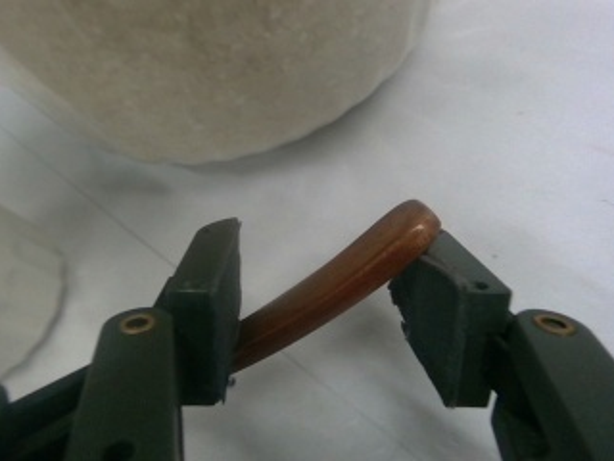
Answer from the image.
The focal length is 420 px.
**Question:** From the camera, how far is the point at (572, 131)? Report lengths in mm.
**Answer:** 141

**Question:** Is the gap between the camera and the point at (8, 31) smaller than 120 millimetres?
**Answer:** Yep

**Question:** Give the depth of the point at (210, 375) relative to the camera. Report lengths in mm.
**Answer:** 75

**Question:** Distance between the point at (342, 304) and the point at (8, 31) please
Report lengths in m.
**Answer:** 0.094

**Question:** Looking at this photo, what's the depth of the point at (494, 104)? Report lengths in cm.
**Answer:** 15.0

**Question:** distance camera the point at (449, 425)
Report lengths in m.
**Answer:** 0.112

